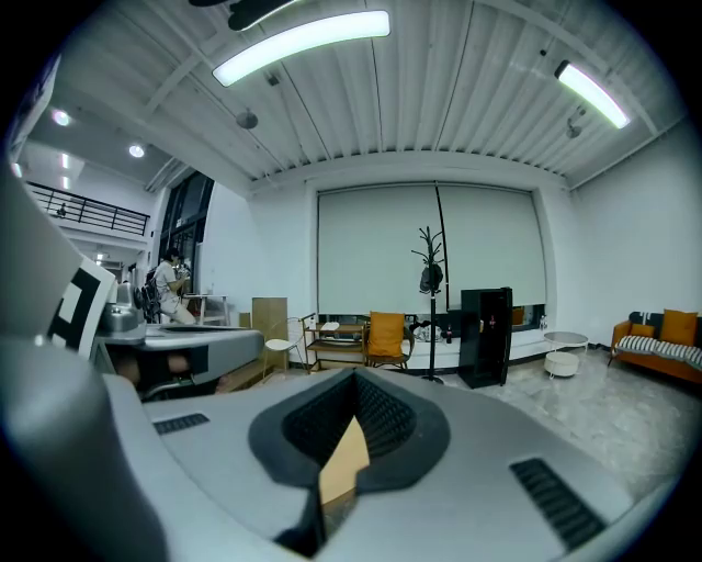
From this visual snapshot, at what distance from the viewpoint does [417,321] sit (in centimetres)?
212.4

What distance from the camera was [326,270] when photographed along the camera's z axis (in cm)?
225.4

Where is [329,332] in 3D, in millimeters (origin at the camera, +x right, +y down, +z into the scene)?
(-258, 485, 1681)

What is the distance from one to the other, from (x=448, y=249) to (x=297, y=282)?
2009 millimetres

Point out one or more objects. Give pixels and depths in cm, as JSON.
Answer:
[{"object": "coat stand", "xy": [430, 273], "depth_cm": 162.3}, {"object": "black cabinet", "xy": [485, 336], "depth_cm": 147.9}, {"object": "orange chair", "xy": [385, 336], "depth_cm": 172.3}]

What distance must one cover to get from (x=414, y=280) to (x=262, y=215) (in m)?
2.403

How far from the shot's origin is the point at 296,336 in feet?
6.856

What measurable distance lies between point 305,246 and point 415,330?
70.78 inches

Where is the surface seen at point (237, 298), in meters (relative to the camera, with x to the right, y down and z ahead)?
(-1.832, 0.197, 2.283)

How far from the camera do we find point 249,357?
0.127m

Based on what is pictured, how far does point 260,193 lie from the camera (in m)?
2.286

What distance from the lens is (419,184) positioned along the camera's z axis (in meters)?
2.017

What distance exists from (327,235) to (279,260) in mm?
761

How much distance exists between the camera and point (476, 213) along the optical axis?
188.7 cm

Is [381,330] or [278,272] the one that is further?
[278,272]

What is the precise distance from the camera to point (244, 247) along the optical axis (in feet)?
7.527
